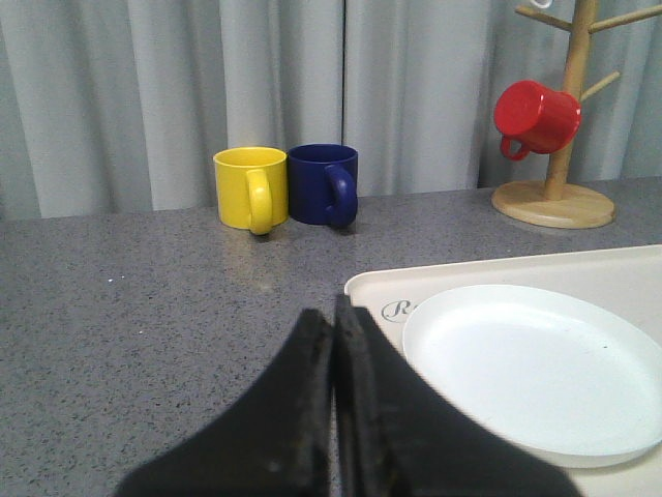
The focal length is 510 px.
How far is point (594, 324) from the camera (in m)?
0.409
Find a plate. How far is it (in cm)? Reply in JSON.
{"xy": [545, 368], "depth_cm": 37.8}
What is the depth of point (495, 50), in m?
0.676
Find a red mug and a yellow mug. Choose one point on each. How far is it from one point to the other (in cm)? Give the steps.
Red mug: at (536, 116), depth: about 55.3 cm
Yellow mug: at (251, 173), depth: about 57.9 cm
Gap in the image plane: about 31.8 cm
Depth gap = 57.9 - 55.3 = 2.6 cm
Straight-line distance = sqrt(gap in the image plane^2 + depth gap^2) = sqrt(31.8^2 + 2.6^2) = 31.9 cm
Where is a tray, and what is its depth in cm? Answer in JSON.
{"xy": [619, 280], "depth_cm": 49.4}
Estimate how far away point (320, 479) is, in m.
0.067
